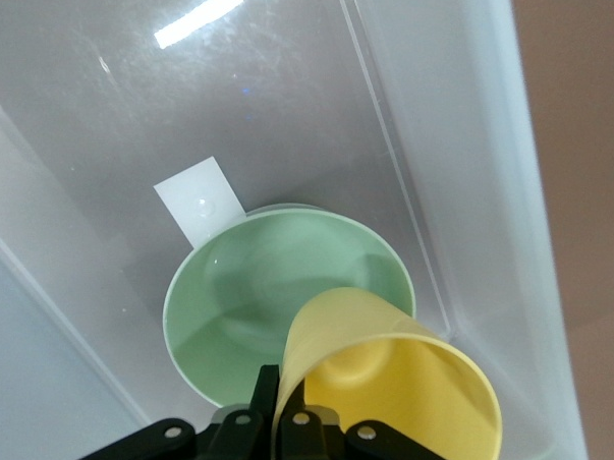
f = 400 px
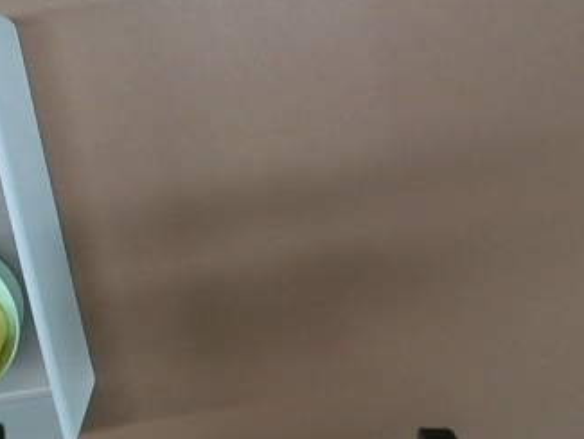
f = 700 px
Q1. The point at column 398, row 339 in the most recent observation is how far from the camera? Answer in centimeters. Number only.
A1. 57.3

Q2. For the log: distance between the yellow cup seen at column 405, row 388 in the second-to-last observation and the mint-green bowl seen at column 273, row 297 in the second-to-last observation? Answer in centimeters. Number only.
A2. 8.9

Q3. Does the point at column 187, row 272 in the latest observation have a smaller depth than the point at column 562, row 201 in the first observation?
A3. No

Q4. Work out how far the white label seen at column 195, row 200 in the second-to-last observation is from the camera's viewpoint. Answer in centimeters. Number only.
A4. 20.9

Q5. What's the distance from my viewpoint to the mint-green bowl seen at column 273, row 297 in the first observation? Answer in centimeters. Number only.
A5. 23.3

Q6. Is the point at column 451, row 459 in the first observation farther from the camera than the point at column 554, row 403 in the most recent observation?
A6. No

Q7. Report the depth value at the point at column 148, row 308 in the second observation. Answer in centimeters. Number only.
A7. 55.8

